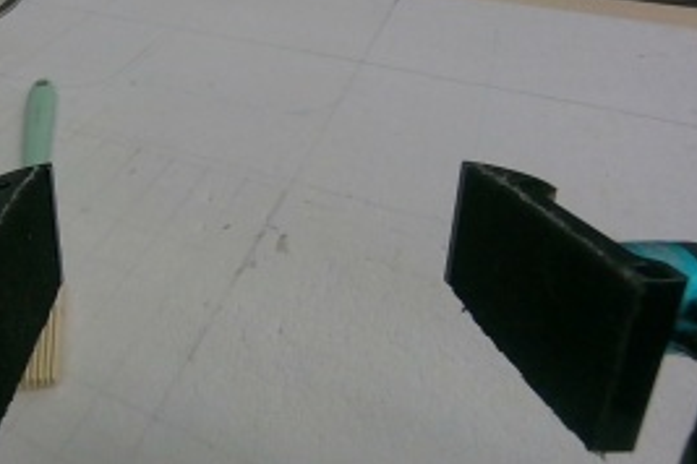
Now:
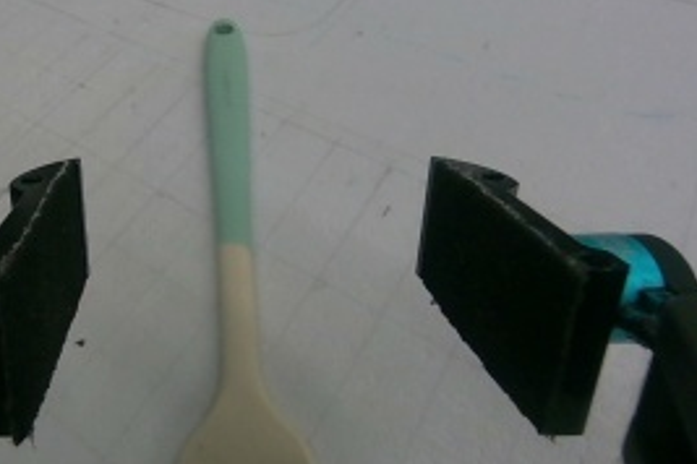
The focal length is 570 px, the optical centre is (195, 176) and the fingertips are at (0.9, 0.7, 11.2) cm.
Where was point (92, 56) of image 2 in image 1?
out of view
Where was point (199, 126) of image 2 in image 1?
[19, 138]
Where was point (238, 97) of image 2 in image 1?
[47, 121]
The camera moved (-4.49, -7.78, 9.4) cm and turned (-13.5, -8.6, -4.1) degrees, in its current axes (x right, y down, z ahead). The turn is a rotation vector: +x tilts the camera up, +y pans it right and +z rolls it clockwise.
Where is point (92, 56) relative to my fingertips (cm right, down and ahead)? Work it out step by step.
Same point in image 1: out of view, so can't triangulate
Estimated depth ≈ 23.2 cm
Right of the camera = (x - centre x) · depth / focal length = (92 - 195) · 23.2 / 570 = -4.2 cm
Down from the camera = (y - centre y) · depth / focal length = (56 - 176) · 23.2 / 570 = -4.9 cm
Offset = (right, down, depth) - fingertips = (-4.2, -4.9, 23.2) - (0.9, 0.7, 11.2) = (-5.1, -5.6, 12.0) cm
Would the fingertips close on that exact spot? no
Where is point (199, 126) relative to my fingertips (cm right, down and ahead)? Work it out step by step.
Same point in image 1: (19, 138)
Lens distortion: small
Without the rotation = (19, 138) rotated by (13.5, 8.6, 4.1) degrees = (112, -8)
Disparity in y = -8 - 126 = -134 px
Pixels from centre = -8 - 176 = -184 px
Depth = (focal length · move down - pixels from centre · move ahead) / disparity = (570 · (-7.78) - (-184) · 9.4) / (-134) = (-4434.6 - (-1729.6)) / (-134) = -2705 / (-134) = 20.2 cm
Right of the camera = (x - centre x) · depth / focal length = (199 - 195) · 20.2 / 570 = 0.1 cm
Down from the camera = (y - centre y) · depth / focal length = (126 - 176) · 20.2 / 570 = -1.8 cm
Offset = (right, down, depth) - fingertips = (0.1, -1.8, 20.2) - (0.9, 0.7, 11.2) = (-0.8, -2.5, 9.0) cm
Would the fingertips close on that exact spot? no
